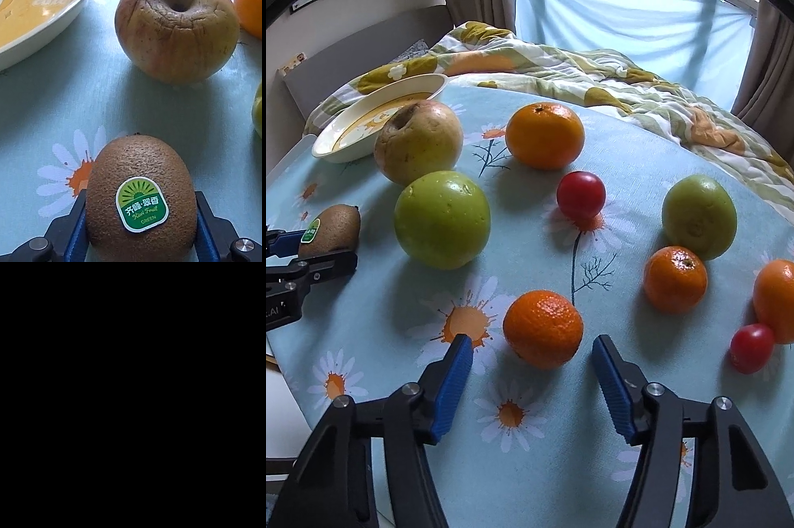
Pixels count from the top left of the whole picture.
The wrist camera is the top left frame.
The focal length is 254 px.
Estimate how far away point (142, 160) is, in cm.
10.0
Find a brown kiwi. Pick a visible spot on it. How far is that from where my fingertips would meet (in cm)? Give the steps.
Where the fingertips would meet: pixel (141, 198), depth ≈ 13.1 cm
Brown kiwi: pixel (140, 205), depth ≈ 8.9 cm
Forward = object depth − fingertip depth = 8.9 − 13.1 = -4.2 cm
Right of the fingertips ≈ 0.0 cm
Down from the fingertips ≈ -0.8 cm
Distance = √(forward² + right² + down²) = √((-4.2)² + 0.0² + (-0.8)²) = 4.3 cm
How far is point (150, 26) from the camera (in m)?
0.116
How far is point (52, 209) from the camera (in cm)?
12.3
